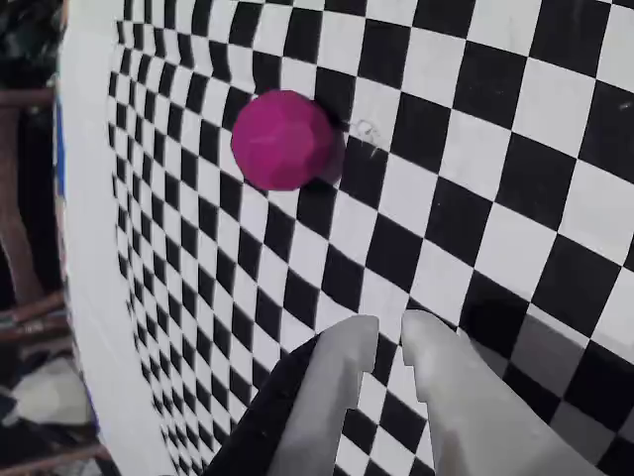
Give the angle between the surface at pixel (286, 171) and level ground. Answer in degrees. 65
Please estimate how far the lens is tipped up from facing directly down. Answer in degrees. 53
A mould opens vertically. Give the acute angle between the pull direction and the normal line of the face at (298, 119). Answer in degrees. 75
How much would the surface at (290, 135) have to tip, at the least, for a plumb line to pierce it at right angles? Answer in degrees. 66
